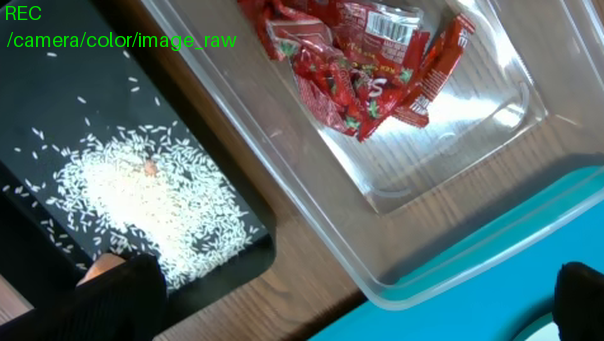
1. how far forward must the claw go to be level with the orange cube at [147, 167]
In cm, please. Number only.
20.3
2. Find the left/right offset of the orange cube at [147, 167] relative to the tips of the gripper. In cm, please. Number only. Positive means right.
-16.5
